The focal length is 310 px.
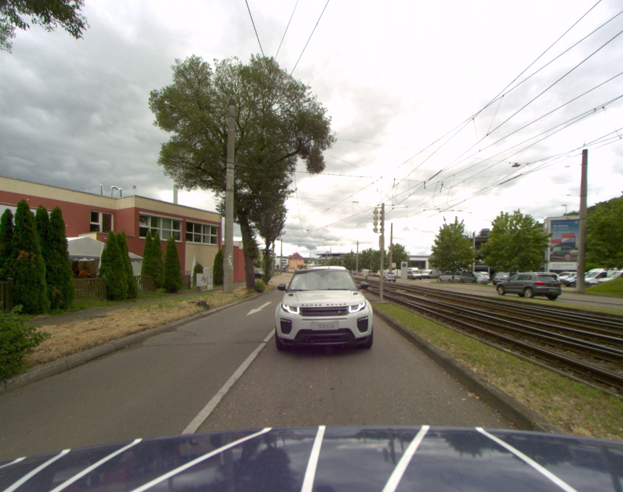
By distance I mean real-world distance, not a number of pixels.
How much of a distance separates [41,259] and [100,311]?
2.68m

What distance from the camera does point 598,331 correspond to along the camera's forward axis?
847cm

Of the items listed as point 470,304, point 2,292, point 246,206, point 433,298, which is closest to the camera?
point 2,292

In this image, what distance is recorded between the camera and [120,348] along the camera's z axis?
21.5ft

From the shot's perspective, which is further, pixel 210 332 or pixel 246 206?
pixel 246 206

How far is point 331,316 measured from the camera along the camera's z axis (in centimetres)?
521

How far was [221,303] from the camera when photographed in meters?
14.2

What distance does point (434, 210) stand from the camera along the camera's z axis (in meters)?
20.8

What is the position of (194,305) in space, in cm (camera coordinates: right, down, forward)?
(-450, 232, 1188)

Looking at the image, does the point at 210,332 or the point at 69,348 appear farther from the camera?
the point at 210,332

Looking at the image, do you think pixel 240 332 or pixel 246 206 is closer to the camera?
pixel 240 332

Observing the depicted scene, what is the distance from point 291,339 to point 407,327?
13.7 ft

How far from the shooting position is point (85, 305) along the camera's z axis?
12.0 m

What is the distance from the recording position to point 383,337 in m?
7.36

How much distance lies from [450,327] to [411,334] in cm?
266

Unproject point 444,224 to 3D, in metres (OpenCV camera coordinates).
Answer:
(20.00, -3.11, 45.54)

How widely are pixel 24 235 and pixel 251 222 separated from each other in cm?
1231

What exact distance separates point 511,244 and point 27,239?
35614 mm

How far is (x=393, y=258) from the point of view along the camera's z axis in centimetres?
6745

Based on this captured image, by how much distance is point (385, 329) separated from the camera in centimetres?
841

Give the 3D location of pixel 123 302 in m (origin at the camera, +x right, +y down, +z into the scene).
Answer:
(-8.35, 2.56, 13.82)

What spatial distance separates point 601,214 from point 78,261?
33.6 meters

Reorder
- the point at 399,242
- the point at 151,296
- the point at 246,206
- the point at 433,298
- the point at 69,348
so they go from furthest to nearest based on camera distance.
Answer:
the point at 399,242
the point at 246,206
the point at 433,298
the point at 151,296
the point at 69,348
